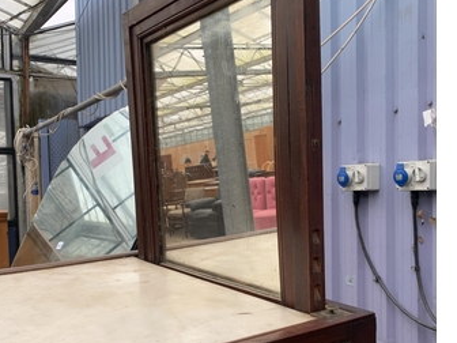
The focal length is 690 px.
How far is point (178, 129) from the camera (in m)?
1.500
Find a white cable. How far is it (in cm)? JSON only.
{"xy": [366, 14], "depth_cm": 188.8}
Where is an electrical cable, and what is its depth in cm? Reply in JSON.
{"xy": [376, 272], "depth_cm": 194.6}
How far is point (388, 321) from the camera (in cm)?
192.5
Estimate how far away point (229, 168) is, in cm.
138.1
